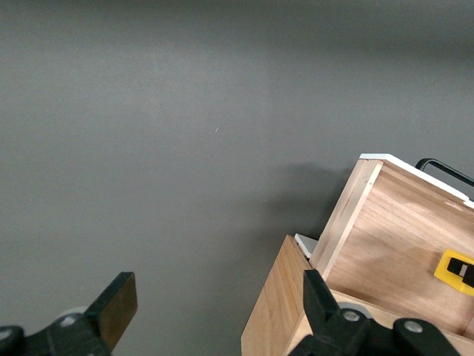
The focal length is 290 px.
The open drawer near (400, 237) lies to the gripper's right.
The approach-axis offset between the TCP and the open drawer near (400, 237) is 31.5 cm.
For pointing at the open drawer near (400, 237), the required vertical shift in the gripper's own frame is down.
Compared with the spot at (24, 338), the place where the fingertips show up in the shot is higher.
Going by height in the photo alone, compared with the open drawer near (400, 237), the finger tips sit lower.
